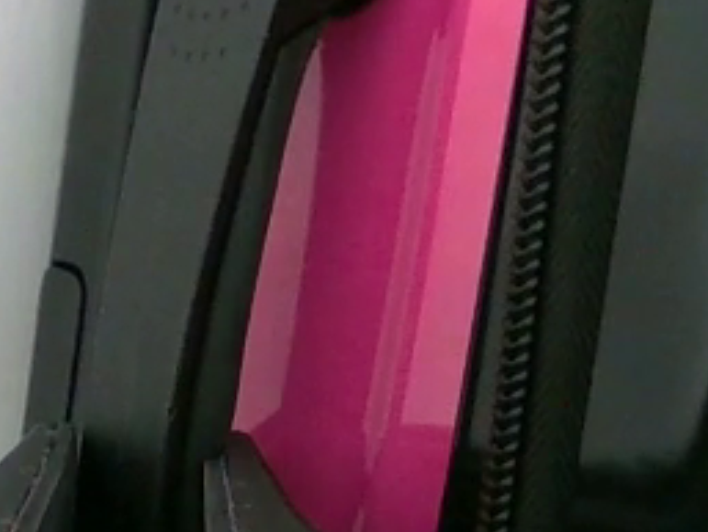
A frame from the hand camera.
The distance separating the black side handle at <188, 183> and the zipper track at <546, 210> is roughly 0.04 metres.
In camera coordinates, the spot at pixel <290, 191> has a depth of 0.14 metres.
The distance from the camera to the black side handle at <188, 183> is 0.13 metres.
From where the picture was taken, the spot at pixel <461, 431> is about 0.13 metres away.
